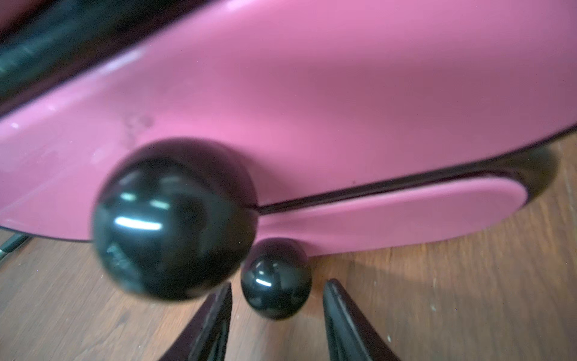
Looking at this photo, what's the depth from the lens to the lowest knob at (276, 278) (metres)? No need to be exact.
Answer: Its depth is about 0.08 metres.
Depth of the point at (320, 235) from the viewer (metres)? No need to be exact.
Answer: It's about 0.09 metres away.
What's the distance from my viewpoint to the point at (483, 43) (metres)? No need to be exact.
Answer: About 0.04 metres from the camera.
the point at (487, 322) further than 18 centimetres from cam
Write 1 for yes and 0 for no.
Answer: 0
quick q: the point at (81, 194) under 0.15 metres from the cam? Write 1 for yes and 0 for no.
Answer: 1
